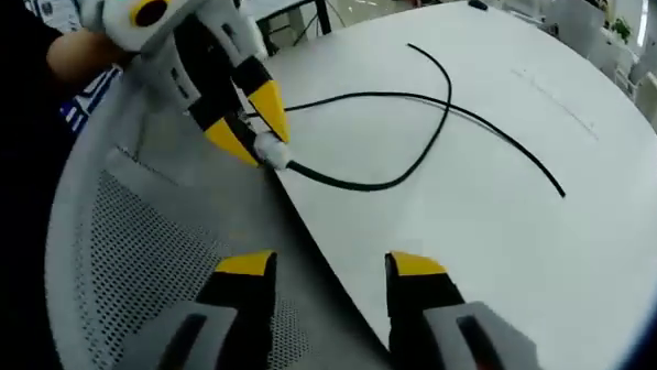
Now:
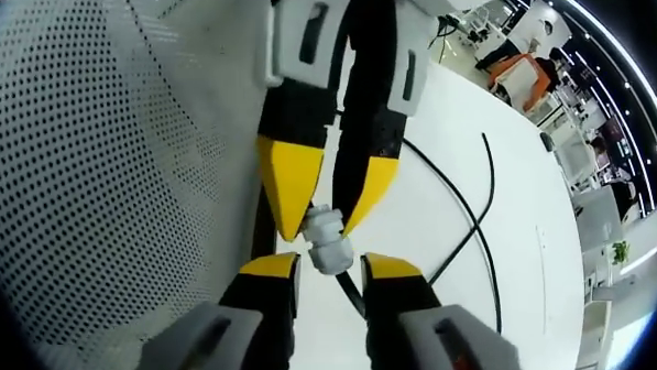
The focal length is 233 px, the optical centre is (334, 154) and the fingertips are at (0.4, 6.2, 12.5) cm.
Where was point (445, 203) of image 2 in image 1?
[406, 107]
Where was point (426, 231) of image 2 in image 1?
[403, 136]
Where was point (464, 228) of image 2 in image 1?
[437, 112]
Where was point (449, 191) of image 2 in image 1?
[406, 98]
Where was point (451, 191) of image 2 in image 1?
[408, 97]
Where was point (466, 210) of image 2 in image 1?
[430, 101]
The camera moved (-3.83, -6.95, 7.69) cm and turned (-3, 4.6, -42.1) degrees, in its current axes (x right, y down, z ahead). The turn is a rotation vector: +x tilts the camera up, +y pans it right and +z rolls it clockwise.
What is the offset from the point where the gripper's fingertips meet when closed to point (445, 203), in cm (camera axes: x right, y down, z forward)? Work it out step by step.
Match in image 1: (406, 107)
Lens distortion: small
Corrected for the turn = (406, 107) rotated by (3, -4.6, 42.1) degrees = (405, 150)
Shift in y = 150 − 203 = -53 px
Pixels from centre = 150 − 154 = -4 px
Depth = (focal length × move down − pixels from centre × move ahead) ÷ shift = (233 × (-6.95) − (-4) × 7.69) ÷ (-53) = (-1619.35 − (-30.76)) ÷ (-53) = -1588.59 ÷ (-53) = 30.0 cm
Right of the camera ≈ 15.7 cm
Down from the camera ≈ 7.0 cm
Offset = (right, down, depth) − fingertips = (15.7, 7.0, 30.0) − (0.4, 6.2, 12.5) = (15.3, 0.8, 17.5) cm
Would the fingertips close on that exact spot? no
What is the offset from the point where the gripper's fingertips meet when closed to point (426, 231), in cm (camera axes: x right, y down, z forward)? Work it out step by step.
Match in image 1: (403, 136)
Lens distortion: too large to triangulate
Depth by eye ≈ 25.6 cm
Right of the camera ≈ 11.1 cm
Down from the camera ≈ 9.4 cm
Offset = (right, down, depth) − fingertips = (11.1, 9.4, 25.6) − (0.4, 6.2, 12.5) = (10.7, 3.2, 13.1) cm
Would the fingertips close on that exact spot? no
